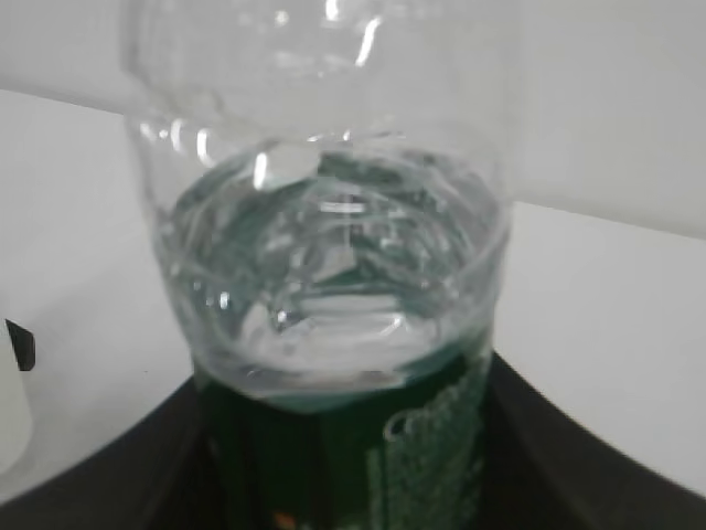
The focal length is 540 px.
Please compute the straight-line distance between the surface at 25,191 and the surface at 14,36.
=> I'd say 10.4 inches.
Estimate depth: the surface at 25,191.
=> 21.8 inches, roughly.
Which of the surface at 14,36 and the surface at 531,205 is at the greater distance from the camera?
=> Farther: the surface at 14,36
